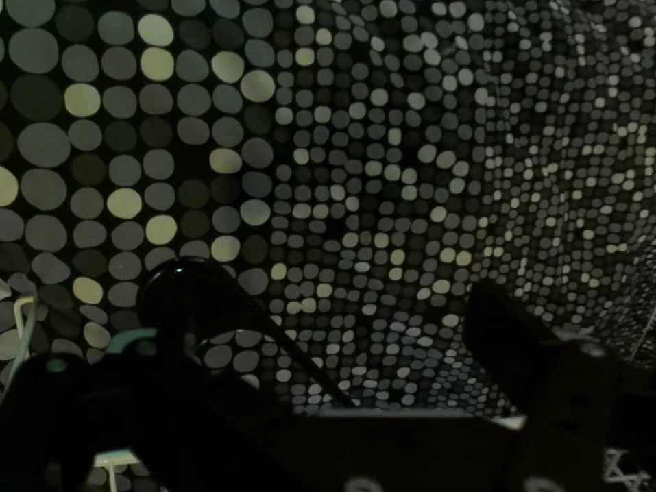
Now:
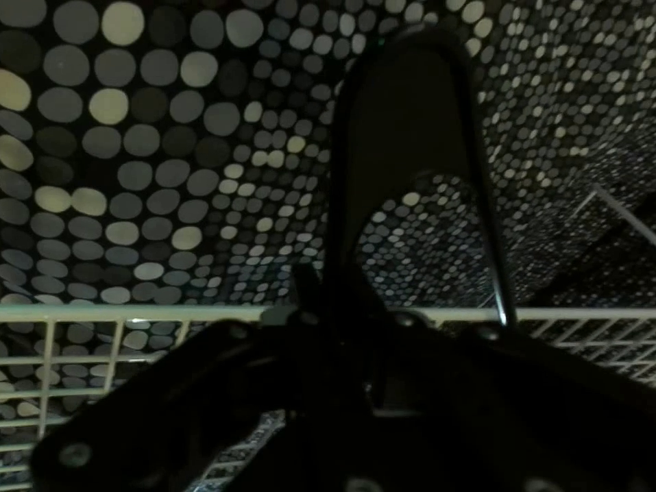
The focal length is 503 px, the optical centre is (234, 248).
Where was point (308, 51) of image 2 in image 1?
[311, 218]
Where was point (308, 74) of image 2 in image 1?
[316, 234]
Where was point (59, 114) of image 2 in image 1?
[124, 301]
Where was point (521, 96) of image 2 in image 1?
[527, 214]
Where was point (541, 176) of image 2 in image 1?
[586, 277]
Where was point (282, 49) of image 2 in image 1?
[289, 221]
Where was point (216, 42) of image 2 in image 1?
[235, 226]
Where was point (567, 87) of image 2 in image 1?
[576, 195]
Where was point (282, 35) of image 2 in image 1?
[285, 211]
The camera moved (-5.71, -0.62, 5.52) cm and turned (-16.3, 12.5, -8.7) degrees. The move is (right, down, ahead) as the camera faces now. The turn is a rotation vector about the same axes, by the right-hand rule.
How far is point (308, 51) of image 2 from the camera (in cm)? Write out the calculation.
In image 1: (311, 218)
Lens distortion: small
Without the rotation = (311, 218) rotated by (16.3, -12.5, 8.7) degrees = (217, 73)
Shift in x = 217 - 308 = -91 px
Pixels from centre = 217 - 234 = -17 px
Depth = (focal length * move right - pixels from centre * move ahead) / shift = (503 * (-5.71) - (-17) * 5.52) / (-91) = (-2872.13 - (-93.84)) / (-91) = -2778.29 / (-91) = 30.5 cm
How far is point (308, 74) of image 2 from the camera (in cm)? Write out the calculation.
In image 1: (316, 234)
Lens distortion: small
Without the rotation = (316, 234) rotated by (16.3, -12.5, 8.7) degrees = (219, 92)
Shift in x = 219 - 308 = -89 px
Pixels from centre = 219 - 234 = -15 px
Depth = (focal length * move right - pixels from centre * move ahead) / shift = (503 * (-5.71) - (-15) * 5.52) / (-89) = (-2872.13 - (-82.8)) / (-89) = -2789.33 / (-89) = 31.3 cm
